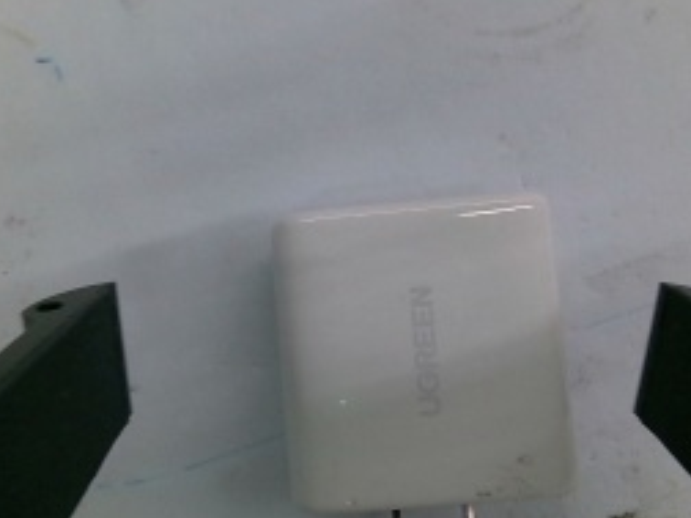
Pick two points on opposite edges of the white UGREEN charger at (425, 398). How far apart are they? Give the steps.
True size ≈ 4.9 cm
Endpoints: (409, 204), (434, 504)
Size in pixels = √((434 - 409)² + (504 - 204)²) = 301 px
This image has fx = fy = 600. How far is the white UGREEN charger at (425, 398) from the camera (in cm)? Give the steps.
Depth = focal length × true size / size in pixels = 600 × 4.9 / 301 = 9.8 cm
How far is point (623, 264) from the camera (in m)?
0.121
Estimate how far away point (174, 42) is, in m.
0.128
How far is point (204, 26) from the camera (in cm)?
12.8
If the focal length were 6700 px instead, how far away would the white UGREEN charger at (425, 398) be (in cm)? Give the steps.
Depth = focal length × true size / size in pixels = 6700 × 4.9 / 301 = 109.1 cm
